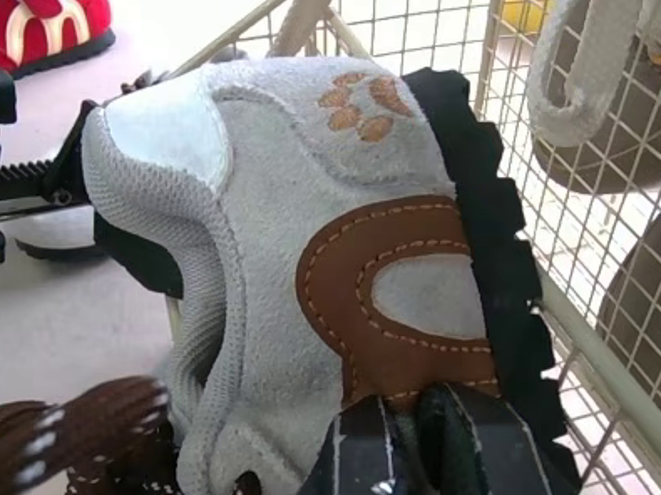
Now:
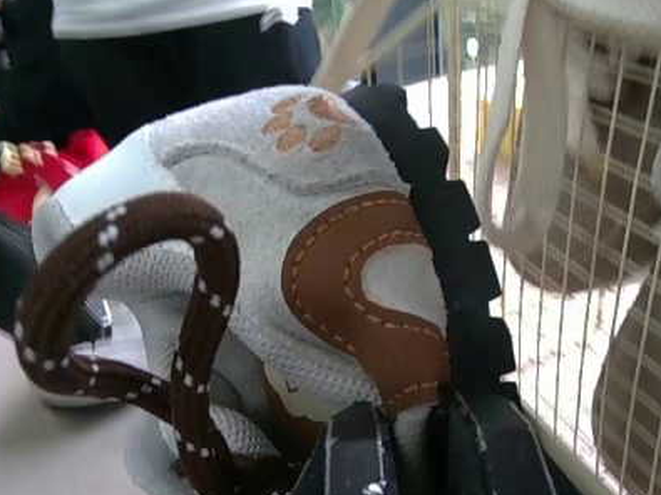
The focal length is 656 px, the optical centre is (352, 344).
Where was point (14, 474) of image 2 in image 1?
out of view
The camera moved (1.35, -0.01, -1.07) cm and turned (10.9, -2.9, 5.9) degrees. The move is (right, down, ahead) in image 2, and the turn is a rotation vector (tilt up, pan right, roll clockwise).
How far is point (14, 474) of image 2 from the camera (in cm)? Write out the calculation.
In image 1: out of view, so can't triangulate
Depth by eye ~ 31.9 cm
